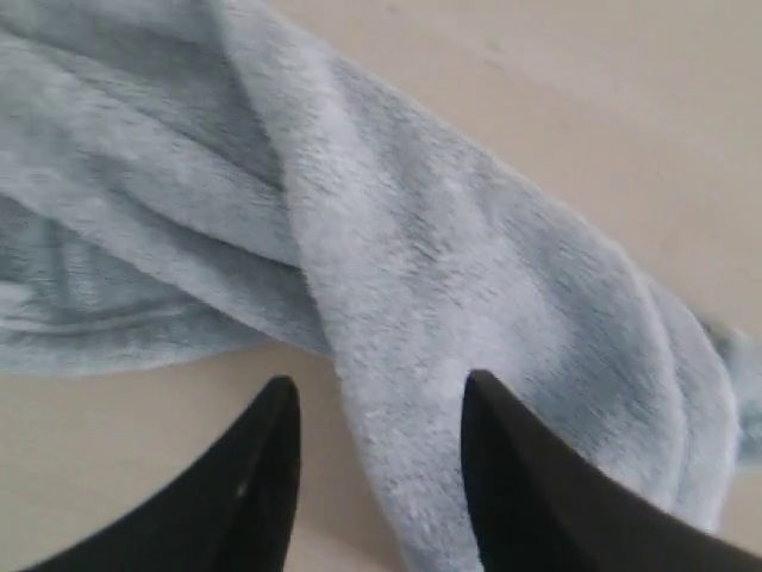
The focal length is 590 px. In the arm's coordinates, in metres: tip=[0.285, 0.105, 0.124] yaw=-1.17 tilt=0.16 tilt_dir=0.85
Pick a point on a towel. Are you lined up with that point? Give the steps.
Towel: at (453, 287)
Going straight down, the gripper lands at: (391, 306)
Gap right in the image ~ 0.021 m
Gap up in the image ~ 0.006 m
Image right, in the arm's axes = (cos(yaw), sin(yaw)) = (cos(-1.17), sin(-1.17)) = (0.390, -0.921)
Image up, in the arm's axes = (-sin(yaw), cos(yaw)) = (0.921, 0.390)
Move = gap right * image right + gap up * image up = 0.021 * (0.390, -0.921) + 0.006 * (0.921, 0.390) = (0.014, -0.017) m
Target = tip + move = (0.285, 0.105) + (0.014, -0.017) = (0.299, 0.088) m
Length of the move = sqrt(0.014**2 + (-0.017)**2) = 0.022 m
Lined up (within 0.02 m)? 0.022 >= 0.02, so no
